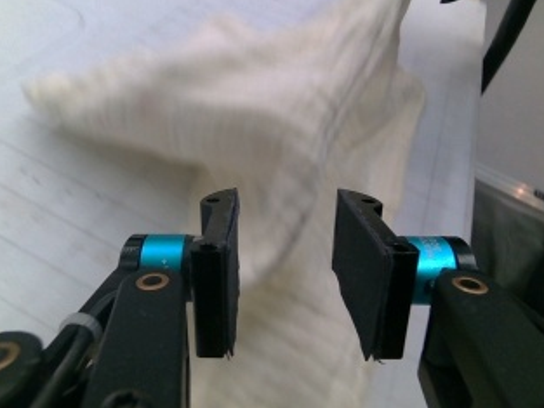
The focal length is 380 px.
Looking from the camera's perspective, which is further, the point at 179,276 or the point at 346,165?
the point at 346,165

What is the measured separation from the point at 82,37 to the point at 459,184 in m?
0.262

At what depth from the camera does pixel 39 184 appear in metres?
0.170

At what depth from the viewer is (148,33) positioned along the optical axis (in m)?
0.260

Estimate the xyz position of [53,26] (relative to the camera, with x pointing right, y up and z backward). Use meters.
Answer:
(-0.146, 0.118, -0.241)

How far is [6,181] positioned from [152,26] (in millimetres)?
159

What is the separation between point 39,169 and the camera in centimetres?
17.5

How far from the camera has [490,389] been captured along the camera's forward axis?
1.96 inches

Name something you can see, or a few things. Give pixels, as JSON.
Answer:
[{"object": "blurred cloth", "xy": [247, 106]}]

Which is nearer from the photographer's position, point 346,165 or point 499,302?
point 499,302

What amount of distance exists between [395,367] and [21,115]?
8.67 inches

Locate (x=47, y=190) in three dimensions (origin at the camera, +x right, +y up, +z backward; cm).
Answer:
(-10.5, 0.6, -17.0)

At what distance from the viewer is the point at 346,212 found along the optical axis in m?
0.097

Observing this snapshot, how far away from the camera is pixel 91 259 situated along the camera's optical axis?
6.14 inches

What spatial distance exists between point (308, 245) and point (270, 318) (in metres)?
0.043

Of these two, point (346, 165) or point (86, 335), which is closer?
point (86, 335)

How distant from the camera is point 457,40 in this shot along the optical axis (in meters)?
0.364

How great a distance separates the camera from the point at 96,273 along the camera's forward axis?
0.153 meters
